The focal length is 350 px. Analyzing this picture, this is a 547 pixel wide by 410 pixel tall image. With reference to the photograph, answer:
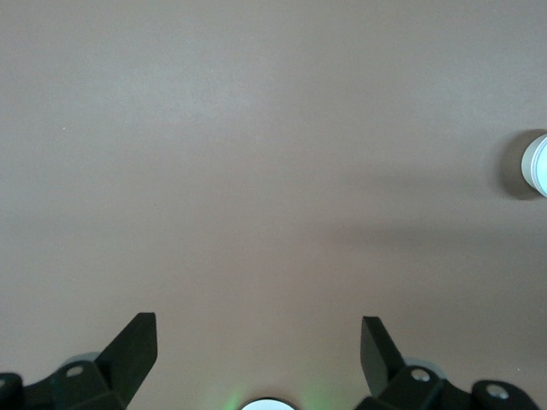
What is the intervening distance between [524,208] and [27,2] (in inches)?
35.89

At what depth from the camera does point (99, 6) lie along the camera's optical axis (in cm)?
57.9

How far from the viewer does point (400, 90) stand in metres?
0.567

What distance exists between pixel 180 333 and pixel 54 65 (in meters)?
0.538

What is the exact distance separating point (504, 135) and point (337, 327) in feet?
1.465

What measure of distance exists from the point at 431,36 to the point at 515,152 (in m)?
0.238

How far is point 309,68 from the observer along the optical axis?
572 millimetres

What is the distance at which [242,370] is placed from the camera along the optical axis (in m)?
0.691

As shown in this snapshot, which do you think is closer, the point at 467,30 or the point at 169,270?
the point at 467,30

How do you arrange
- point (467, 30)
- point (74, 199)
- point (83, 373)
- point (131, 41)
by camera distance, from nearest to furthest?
1. point (83, 373)
2. point (467, 30)
3. point (131, 41)
4. point (74, 199)

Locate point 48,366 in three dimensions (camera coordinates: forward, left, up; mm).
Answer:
(724, 464, -334)

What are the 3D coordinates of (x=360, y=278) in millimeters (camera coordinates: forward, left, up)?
(634, -160, -135)

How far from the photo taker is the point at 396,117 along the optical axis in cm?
57.6

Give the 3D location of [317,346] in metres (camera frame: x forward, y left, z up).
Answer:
(0.667, -0.085, -0.274)

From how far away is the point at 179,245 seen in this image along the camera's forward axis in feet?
2.132

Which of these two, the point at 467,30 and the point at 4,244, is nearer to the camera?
the point at 467,30

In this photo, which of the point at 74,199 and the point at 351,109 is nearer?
the point at 351,109

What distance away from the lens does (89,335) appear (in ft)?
2.308

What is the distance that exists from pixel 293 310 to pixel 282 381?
0.156m

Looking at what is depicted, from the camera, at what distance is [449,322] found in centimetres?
63.5

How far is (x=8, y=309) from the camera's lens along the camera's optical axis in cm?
70.4

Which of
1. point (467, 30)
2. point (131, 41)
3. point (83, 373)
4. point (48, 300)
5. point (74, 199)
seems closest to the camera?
point (83, 373)

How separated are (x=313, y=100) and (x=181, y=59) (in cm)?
23.2
